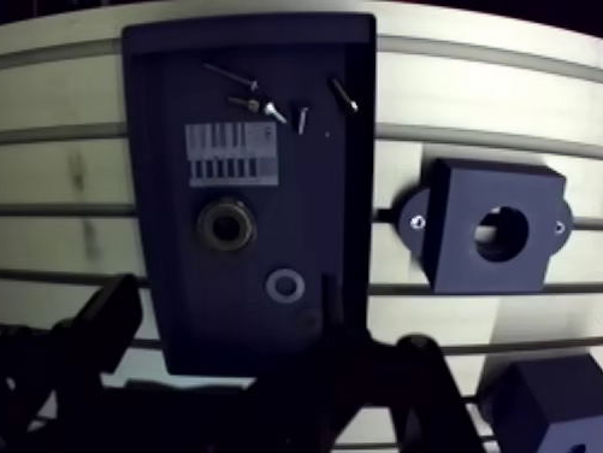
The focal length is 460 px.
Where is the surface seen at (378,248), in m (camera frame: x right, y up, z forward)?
(0.047, -0.013, 0.278)

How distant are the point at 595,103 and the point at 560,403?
0.20 m

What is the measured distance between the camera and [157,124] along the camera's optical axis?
0.24 m

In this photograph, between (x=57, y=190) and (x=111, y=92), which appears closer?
(x=111, y=92)

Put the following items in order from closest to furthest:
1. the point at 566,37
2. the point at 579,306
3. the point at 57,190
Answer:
1. the point at 566,37
2. the point at 57,190
3. the point at 579,306

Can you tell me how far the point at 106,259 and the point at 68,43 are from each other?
140 millimetres

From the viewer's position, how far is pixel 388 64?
9.36 inches

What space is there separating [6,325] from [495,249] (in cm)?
36.4

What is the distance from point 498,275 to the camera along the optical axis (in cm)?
25.6

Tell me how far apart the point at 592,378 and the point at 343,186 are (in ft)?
0.79

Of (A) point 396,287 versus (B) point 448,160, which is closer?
(B) point 448,160

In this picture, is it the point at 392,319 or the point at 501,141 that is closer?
the point at 501,141

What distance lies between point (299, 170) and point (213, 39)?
8.7cm

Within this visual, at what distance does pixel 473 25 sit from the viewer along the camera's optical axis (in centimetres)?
22.7

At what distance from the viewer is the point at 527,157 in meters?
0.26

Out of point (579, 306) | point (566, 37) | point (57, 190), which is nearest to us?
point (566, 37)

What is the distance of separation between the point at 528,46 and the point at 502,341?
20.3 cm

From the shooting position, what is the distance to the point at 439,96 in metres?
0.24

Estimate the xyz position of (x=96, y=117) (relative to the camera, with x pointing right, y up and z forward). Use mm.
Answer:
(-121, 65, 248)

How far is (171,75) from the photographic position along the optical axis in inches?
9.22

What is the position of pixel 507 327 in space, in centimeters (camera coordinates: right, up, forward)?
(14.7, -7.1, 30.0)

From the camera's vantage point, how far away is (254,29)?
0.20 metres

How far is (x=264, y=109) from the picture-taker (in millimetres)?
235
